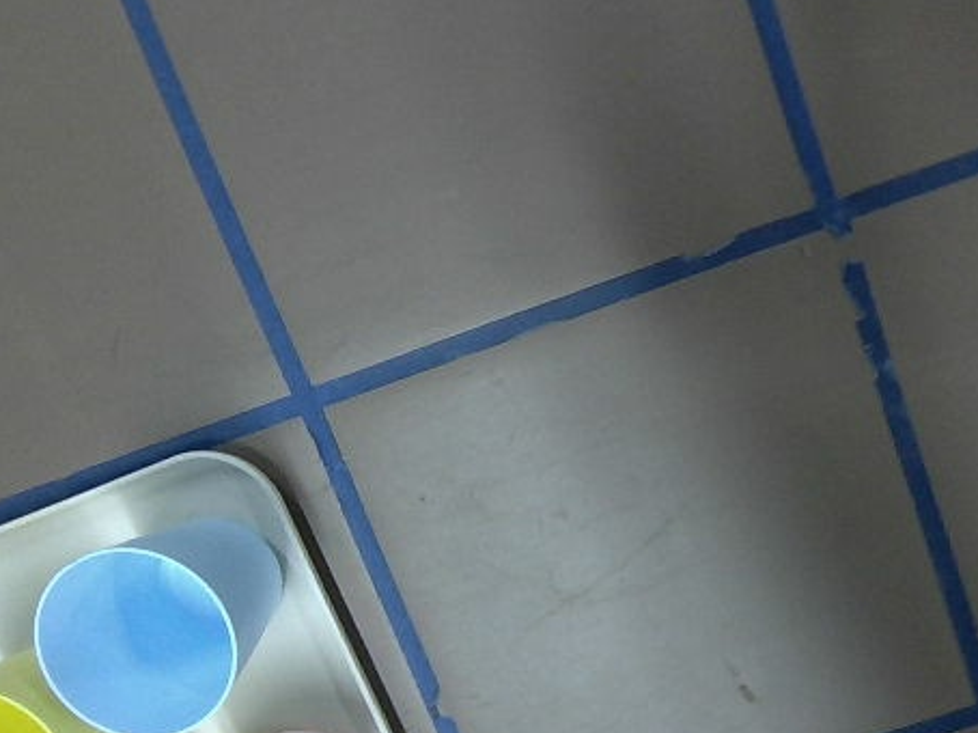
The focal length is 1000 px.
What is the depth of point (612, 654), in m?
0.46
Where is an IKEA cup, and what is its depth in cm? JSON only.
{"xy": [151, 624], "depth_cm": 43.3}
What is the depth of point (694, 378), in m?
0.43
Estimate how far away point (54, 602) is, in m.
0.37
